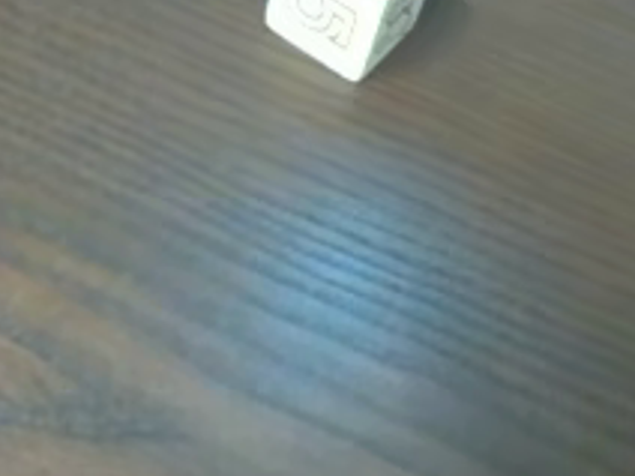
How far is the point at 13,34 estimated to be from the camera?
0.772ft

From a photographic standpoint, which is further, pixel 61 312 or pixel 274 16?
pixel 274 16

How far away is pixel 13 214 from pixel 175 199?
0.113 feet

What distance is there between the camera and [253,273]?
21.3 centimetres

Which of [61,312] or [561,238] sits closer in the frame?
[61,312]

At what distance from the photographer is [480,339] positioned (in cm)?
21.6

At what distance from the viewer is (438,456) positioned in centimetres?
19.9

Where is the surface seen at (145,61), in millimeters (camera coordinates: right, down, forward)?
(-41, -41, 239)

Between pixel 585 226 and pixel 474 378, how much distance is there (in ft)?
0.178

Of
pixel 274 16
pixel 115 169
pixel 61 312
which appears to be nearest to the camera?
pixel 61 312

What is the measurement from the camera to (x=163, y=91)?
235mm

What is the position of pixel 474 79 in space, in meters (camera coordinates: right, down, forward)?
(0.041, -0.040, 0.257)

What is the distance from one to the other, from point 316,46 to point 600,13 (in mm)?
88

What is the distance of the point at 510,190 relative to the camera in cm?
24.0

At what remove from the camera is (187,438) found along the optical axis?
0.625 ft

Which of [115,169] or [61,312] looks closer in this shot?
[61,312]

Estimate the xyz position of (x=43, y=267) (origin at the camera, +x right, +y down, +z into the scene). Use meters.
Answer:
(-0.057, 0.007, 0.205)

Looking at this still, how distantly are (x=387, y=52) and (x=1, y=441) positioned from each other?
136 mm

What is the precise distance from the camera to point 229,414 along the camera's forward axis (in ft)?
0.639

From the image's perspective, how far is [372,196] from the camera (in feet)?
0.757

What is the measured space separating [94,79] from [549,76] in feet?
0.387

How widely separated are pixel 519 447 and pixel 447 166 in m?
0.073

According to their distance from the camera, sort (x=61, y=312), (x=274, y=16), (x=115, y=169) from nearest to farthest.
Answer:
(x=61, y=312), (x=115, y=169), (x=274, y=16)
